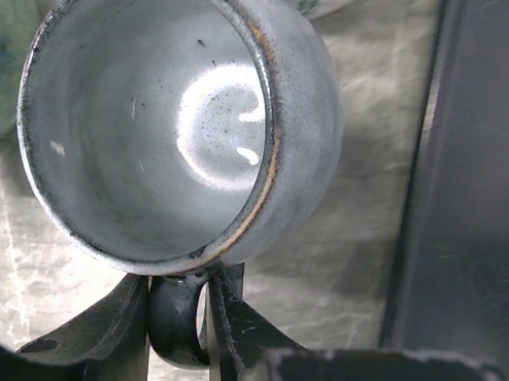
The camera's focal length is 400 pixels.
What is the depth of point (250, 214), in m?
0.094
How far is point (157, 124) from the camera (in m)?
0.139
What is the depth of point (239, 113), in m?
0.136
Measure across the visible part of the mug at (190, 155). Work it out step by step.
True span ≈ 8.5 cm
Endpoints: (32, 46), (294, 227)
Span in pixels = √((294 - 32)² + (227 - 46)²) = 318 px
